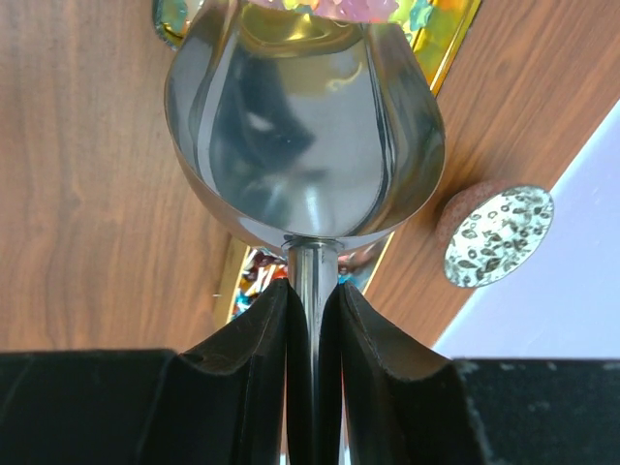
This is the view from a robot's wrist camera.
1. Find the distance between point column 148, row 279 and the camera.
323mm
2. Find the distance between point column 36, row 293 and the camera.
297mm
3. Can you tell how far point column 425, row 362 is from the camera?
70mm
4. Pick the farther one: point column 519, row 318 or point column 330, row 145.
point column 519, row 318
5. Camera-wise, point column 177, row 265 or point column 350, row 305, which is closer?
point column 350, row 305
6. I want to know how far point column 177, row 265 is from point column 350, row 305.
250mm
